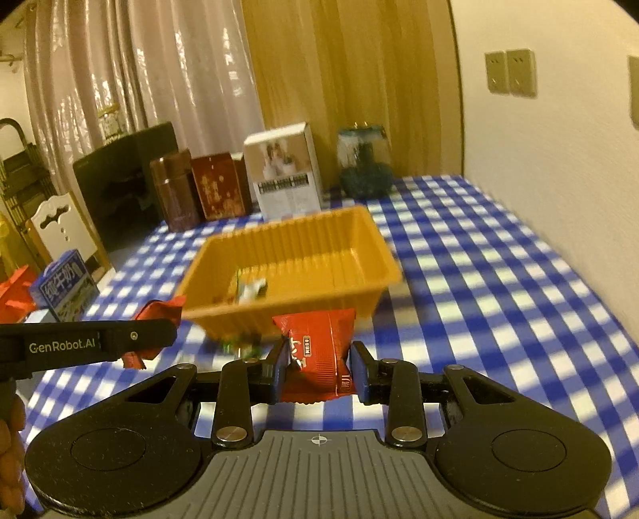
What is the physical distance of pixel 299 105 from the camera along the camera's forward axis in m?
0.637

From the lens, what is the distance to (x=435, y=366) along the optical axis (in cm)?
27.9

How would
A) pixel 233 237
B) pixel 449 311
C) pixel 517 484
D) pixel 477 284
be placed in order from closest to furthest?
pixel 517 484 < pixel 449 311 < pixel 477 284 < pixel 233 237

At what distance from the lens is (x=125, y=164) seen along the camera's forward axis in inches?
29.99

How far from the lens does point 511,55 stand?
1.145 ft

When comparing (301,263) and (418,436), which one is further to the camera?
(301,263)

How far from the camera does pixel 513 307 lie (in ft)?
1.049

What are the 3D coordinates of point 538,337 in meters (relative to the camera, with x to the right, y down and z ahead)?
(0.254, 0.071, 0.272)

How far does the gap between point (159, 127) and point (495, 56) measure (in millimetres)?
1045

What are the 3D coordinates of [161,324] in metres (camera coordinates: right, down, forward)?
(-0.098, 0.031, 0.167)

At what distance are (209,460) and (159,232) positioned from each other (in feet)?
2.612

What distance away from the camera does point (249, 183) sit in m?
0.712

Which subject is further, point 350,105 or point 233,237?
point 350,105

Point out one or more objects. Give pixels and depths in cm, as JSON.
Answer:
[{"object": "small wrapped snack", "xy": [239, 347], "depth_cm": 33.9}]

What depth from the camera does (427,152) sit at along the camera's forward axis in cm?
70.2

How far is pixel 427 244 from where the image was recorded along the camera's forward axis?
47.2 centimetres

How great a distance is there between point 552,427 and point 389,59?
768 mm

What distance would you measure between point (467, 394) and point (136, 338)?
156 millimetres
